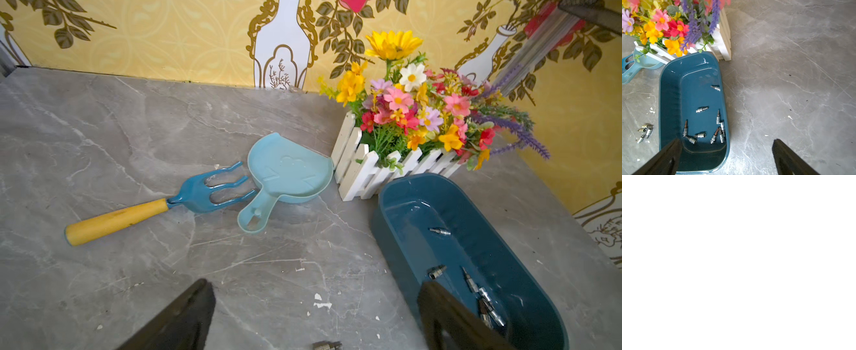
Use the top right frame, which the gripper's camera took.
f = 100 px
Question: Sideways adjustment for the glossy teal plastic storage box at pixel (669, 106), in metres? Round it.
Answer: From here, 0.15 m left.

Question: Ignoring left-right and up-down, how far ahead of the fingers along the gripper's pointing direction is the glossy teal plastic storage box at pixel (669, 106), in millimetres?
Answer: 157 mm.

